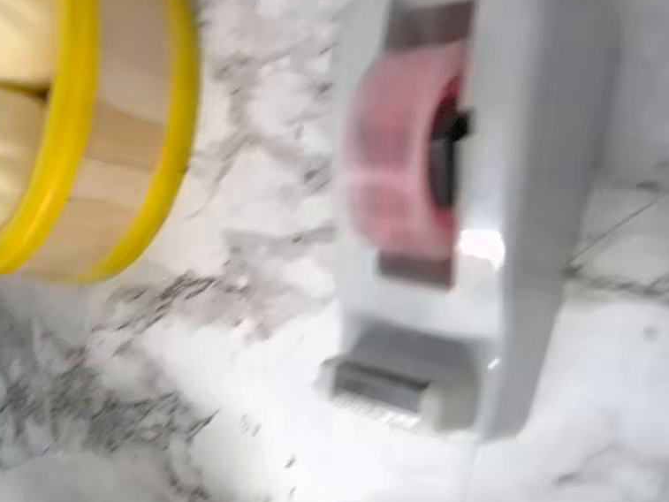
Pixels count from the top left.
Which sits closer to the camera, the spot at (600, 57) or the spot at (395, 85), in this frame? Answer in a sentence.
In the comparison between the spot at (600, 57) and the spot at (395, 85), the closer to the camera is the spot at (395, 85).
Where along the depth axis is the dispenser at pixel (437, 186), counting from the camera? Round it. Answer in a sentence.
The dispenser at pixel (437, 186) appears at a camera distance of 6 inches.
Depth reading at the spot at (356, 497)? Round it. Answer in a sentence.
The estimated depth of the spot at (356, 497) from the camera is 8 inches.
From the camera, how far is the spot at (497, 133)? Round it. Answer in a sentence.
The spot at (497, 133) has a depth from the camera of 6 inches.
